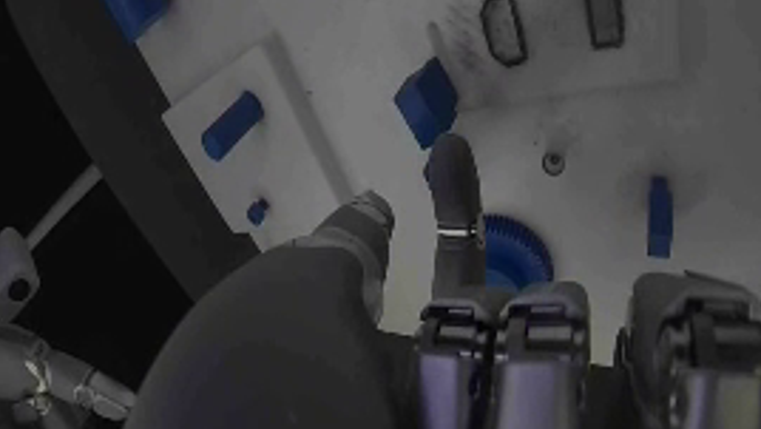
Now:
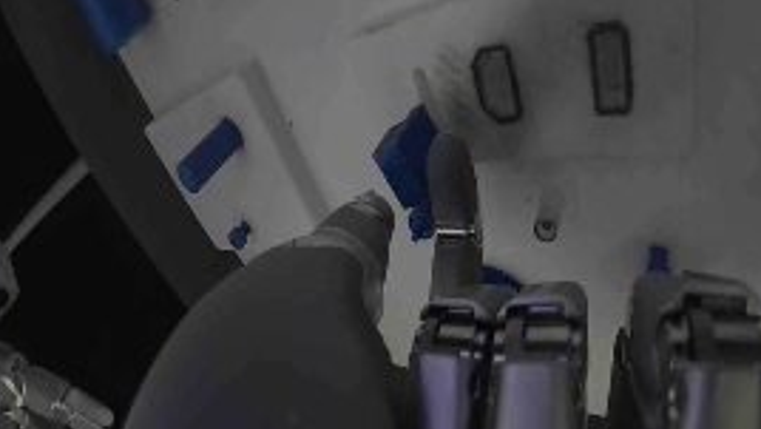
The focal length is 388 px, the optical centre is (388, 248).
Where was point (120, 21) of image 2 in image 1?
[143, 5]
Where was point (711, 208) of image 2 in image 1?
[704, 134]
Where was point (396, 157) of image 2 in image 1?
[414, 98]
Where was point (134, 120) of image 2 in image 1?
[152, 108]
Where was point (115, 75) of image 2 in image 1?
[133, 65]
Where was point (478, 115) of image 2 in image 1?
[487, 60]
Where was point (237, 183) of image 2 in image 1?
[256, 155]
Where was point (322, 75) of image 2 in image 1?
[340, 41]
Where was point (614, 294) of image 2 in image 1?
[618, 230]
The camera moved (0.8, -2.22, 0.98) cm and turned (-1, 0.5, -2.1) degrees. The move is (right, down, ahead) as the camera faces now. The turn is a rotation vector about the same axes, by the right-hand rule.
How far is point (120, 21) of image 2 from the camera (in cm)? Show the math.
Match in image 1: (143, 5)
Lens distortion: too large to triangulate
Depth ≈ 17.7 cm
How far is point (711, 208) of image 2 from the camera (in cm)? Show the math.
Match in image 1: (704, 134)
Lens distortion: too large to triangulate
Depth ≈ 11.2 cm
